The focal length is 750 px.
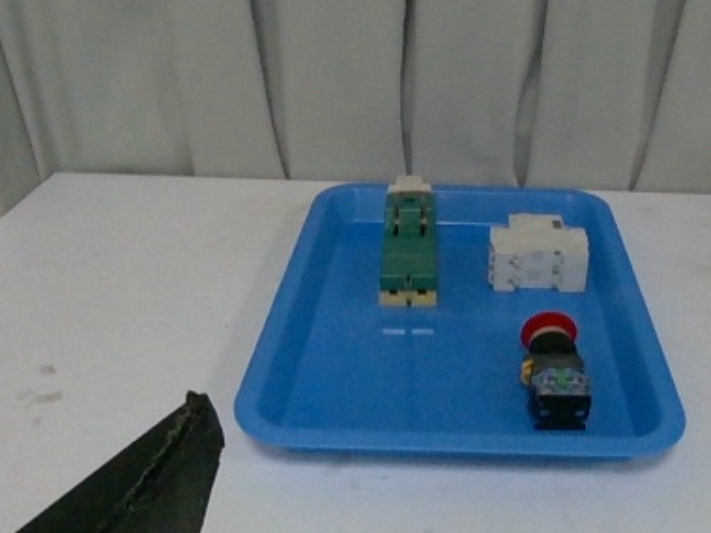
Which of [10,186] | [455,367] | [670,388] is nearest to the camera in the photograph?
[670,388]

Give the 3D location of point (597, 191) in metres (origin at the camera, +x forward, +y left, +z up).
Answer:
(0.728, -0.243, 0.075)

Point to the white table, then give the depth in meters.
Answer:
(72, 354), 0.549 meters

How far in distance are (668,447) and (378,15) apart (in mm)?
427

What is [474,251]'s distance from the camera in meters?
0.641

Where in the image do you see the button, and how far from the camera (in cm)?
[556, 376], 44.8 cm

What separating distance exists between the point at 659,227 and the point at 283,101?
0.371 meters

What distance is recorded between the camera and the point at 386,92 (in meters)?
0.682

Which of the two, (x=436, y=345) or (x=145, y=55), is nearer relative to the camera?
(x=436, y=345)

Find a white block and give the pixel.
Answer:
(537,257)

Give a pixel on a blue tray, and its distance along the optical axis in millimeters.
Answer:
(333, 354), 529 millimeters

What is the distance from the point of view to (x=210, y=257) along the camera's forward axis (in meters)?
0.650

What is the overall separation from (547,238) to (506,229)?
0.114 ft

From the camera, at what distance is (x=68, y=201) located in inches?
29.56

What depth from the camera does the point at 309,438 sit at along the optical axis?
42.4cm

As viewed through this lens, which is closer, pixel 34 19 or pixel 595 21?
pixel 595 21

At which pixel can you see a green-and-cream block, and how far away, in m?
(408,249), 0.588 m

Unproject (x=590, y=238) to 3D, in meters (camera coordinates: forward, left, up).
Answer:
(0.623, -0.201, 0.024)

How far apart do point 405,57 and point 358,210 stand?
145 millimetres

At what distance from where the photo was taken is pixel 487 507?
1.348ft

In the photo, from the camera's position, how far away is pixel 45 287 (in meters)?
0.623

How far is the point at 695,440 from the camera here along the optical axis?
0.442 metres
